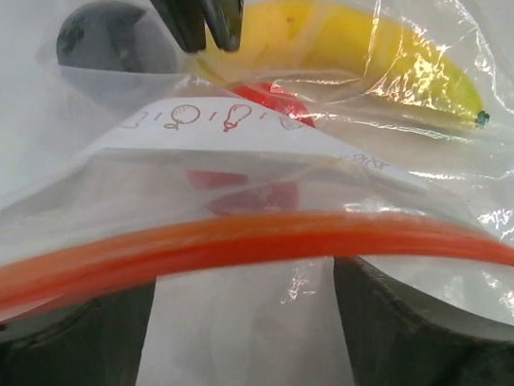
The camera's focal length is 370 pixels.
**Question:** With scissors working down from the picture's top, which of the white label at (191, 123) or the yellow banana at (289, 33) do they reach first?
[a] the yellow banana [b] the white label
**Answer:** a

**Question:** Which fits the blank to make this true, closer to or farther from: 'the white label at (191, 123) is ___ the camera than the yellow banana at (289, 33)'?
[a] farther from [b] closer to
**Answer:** b

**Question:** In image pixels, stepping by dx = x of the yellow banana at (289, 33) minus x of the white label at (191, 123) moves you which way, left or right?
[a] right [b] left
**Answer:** a

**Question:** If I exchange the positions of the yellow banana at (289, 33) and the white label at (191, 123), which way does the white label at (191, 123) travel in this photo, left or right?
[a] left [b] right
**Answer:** b

